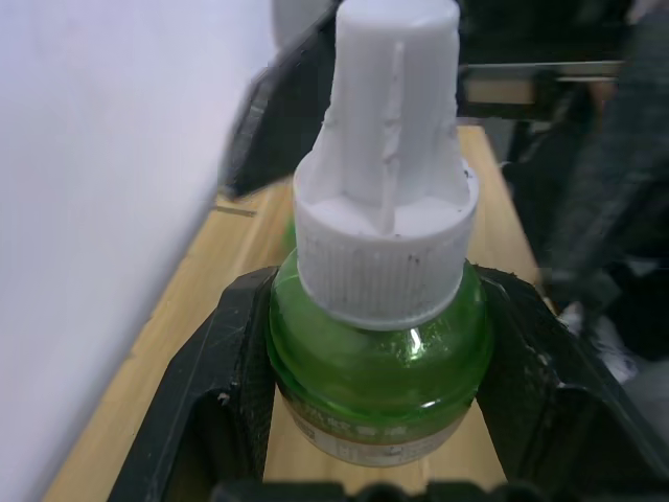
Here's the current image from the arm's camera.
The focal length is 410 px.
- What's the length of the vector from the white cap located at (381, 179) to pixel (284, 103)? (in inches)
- Looks like 1.9 inches.
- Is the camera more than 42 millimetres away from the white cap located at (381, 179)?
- Yep
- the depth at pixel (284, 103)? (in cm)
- Pixel (284, 103) sits about 9.3 centimetres away.
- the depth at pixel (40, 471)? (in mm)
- Its depth is about 212 millimetres.
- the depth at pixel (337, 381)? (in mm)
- 64 millimetres.
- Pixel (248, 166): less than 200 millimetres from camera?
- Yep
